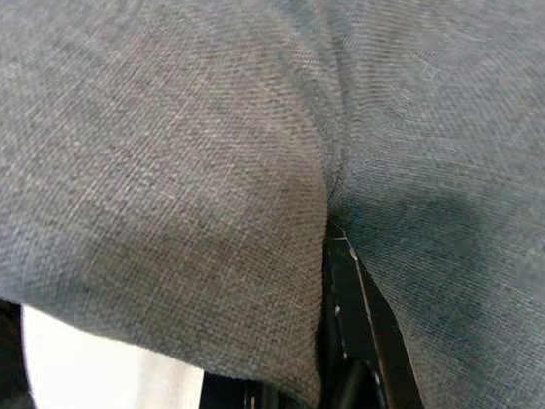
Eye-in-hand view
Which is farther away in this picture, the point at <226, 205> or the point at <376, 121>?
=> The point at <376, 121>.
From the camera, how far is the point at <498, 55>?
=> 0.090 meters.
distance from camera to the point at <174, 127>?
=> 0.062 meters.
depth of the point at <274, 309>
=> 0.064 meters.
Depth estimate for the point at <164, 97>, please.
=> 0.063 meters.
How much distance separates the camera from the point at <98, 130>?
=> 0.059 meters.
For the log: distance between the point at <164, 97> and the point at <226, 205>?
=> 0.020 meters.
